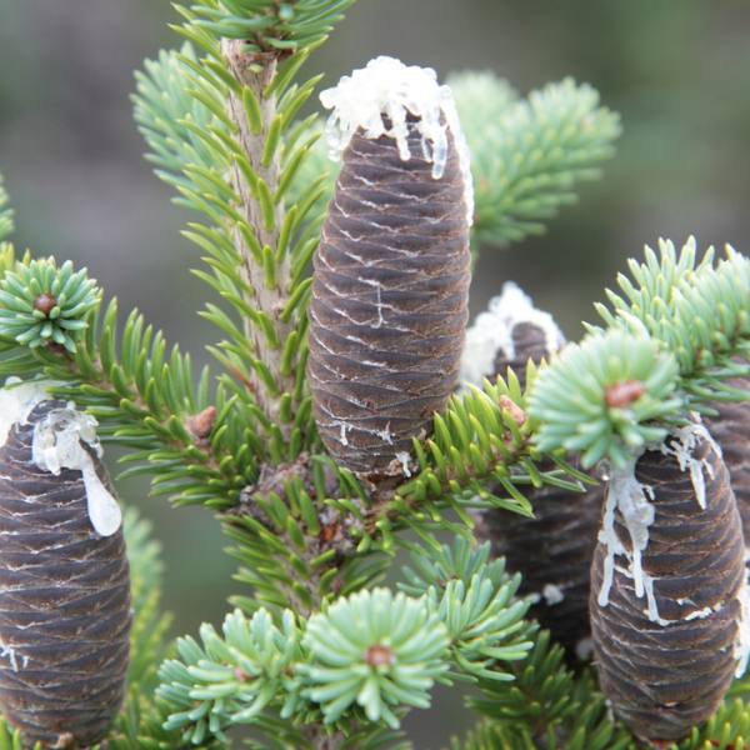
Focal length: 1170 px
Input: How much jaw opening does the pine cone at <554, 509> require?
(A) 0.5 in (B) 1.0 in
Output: (B) 1.0 in
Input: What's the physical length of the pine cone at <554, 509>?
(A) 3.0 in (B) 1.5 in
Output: (A) 3.0 in
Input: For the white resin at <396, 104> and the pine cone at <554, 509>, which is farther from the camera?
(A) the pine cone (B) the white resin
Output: (A) the pine cone
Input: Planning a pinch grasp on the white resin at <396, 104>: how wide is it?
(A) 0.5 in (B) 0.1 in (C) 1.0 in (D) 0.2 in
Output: (C) 1.0 in
